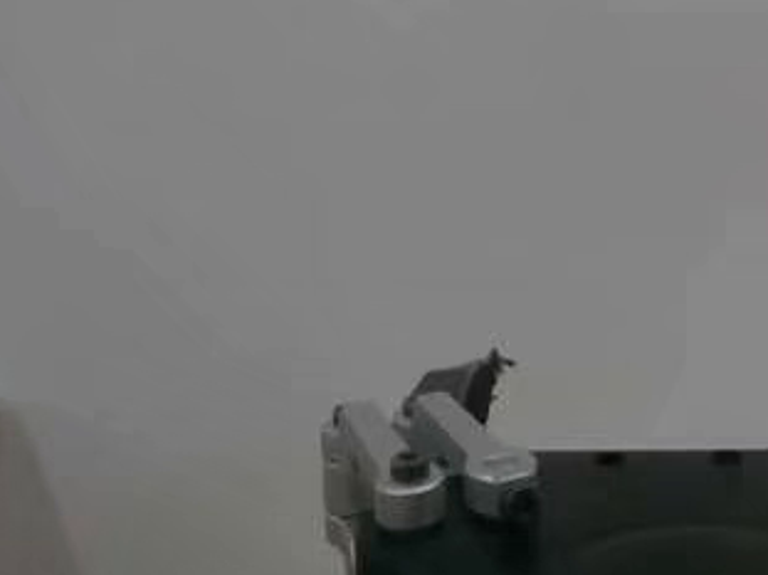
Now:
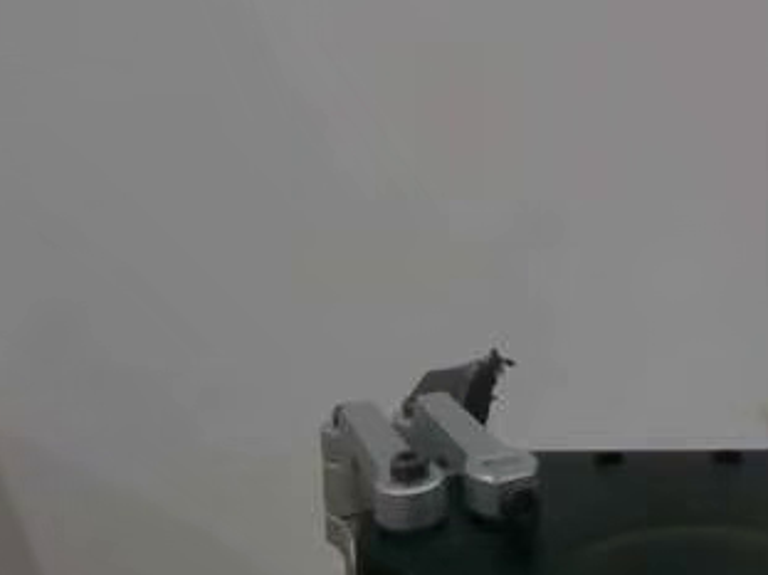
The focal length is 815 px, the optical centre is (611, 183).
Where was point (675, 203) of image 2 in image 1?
[715, 200]
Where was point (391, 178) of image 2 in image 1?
[430, 165]
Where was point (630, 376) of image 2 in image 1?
[663, 373]
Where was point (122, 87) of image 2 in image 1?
[166, 64]
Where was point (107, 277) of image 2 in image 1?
[144, 253]
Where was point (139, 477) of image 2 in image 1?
[168, 455]
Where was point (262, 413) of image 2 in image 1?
[293, 396]
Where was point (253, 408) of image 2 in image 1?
[283, 390]
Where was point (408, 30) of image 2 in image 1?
[453, 16]
